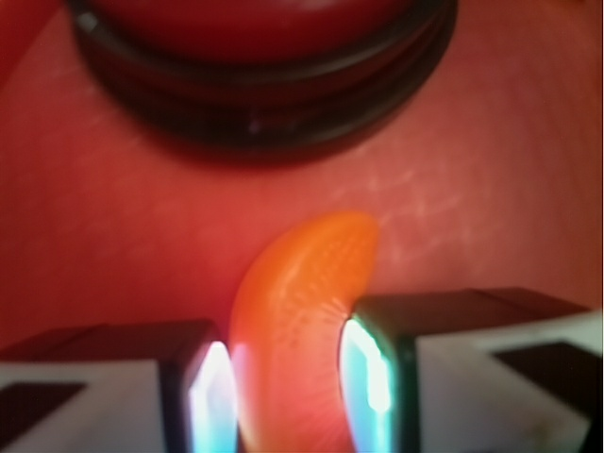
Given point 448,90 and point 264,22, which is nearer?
point 264,22

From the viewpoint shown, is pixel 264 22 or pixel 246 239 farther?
pixel 246 239

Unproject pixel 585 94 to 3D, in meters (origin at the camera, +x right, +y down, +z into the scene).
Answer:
(0.081, -0.037, 0.074)

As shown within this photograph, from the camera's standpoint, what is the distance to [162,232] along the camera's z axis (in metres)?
0.073

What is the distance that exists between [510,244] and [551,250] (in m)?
0.011

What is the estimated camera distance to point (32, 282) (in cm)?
7.2

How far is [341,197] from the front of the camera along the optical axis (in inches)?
2.87

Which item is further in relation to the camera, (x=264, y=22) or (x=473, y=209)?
(x=473, y=209)

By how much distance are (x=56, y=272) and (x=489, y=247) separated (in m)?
0.104

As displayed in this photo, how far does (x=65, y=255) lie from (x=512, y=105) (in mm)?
117

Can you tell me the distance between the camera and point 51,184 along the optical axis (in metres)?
0.074

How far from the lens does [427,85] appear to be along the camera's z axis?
7.5cm

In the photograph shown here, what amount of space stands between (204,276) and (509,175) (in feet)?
0.253

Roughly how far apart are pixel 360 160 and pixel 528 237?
0.145ft

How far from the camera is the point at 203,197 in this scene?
0.241 ft

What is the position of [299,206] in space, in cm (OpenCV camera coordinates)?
(0.3, -0.6, 7.3)

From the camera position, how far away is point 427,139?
74 mm

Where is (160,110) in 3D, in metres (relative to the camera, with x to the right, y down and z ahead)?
(-0.028, -0.026, 0.067)

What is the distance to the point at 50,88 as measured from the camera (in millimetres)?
75

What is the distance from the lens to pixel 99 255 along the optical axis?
72 millimetres
